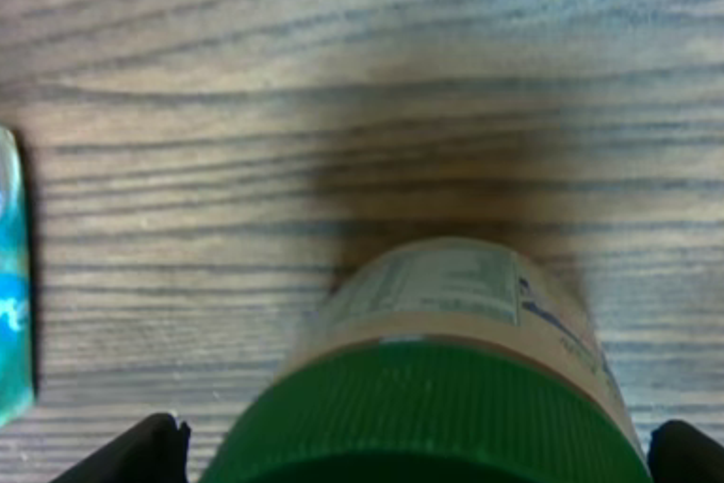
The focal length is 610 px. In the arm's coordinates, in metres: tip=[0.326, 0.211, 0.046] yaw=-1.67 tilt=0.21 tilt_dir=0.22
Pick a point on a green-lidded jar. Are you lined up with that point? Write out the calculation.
Green-lidded jar: pixel (432, 448)
Spot straight below the gripper: (449, 322)
Error right in the picture ≈ 0.002 m
Error up in the picture ≈ 0.019 m (measured parallel to the ground, though from here the point appears below the landing spot)
Picture right, in the arm's axes = (cos(yaw), sin(yaw)) = (cos(-1.67), sin(-1.67)) = (-0.099, -0.995)
Picture up, in the arm's axes = (-sin(yaw), cos(yaw)) = (0.995, -0.099)
Move = error right · picture right + error up · picture up = 0.002 · (-0.099, -0.995) + 0.019 · (0.995, -0.099) = (0.019, -0.004) m
New position = tip + move = (0.326, 0.211) + (0.019, -0.004) = (0.345, 0.207) m
Length of the move = √(0.019² + (-0.004)²) = 0.019 m
Lined up (within 0.02 m)? 0.019 < 0.02, so yes
